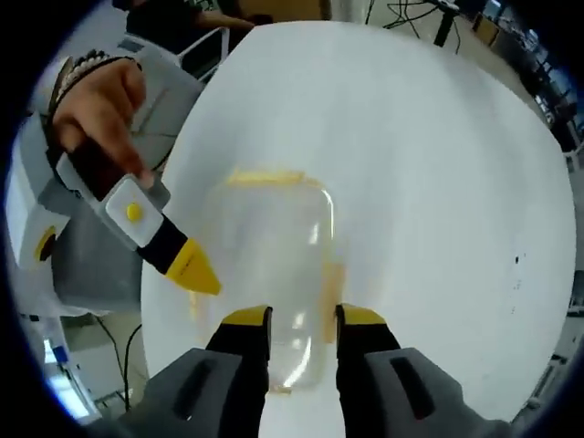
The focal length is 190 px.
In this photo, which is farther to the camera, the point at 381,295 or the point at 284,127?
the point at 284,127

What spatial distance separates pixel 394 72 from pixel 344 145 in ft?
0.65

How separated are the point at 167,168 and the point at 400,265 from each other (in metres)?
0.35

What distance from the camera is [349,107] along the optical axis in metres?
0.22

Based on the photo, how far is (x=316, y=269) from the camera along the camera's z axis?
0.646 ft

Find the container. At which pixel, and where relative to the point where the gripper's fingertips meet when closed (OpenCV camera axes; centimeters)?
(274, 264), offset (-3.9, -1.0, 7.6)

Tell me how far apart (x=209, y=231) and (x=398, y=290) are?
23.1cm

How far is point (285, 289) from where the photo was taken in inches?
7.86

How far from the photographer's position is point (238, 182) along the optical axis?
226mm

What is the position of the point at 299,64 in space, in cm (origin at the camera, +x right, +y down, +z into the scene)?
(0.0, -27.3, 25.1)

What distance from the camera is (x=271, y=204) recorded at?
21.5 centimetres

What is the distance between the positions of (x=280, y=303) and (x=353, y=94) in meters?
0.29

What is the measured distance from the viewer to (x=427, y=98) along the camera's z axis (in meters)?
0.21

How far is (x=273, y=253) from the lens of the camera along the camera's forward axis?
0.21m

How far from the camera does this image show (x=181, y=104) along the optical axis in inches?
10.47

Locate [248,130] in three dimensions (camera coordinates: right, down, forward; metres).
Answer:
(-0.070, -0.127, 0.238)

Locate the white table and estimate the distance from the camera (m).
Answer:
(438, 164), 0.194 m

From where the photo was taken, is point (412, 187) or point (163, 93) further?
point (163, 93)
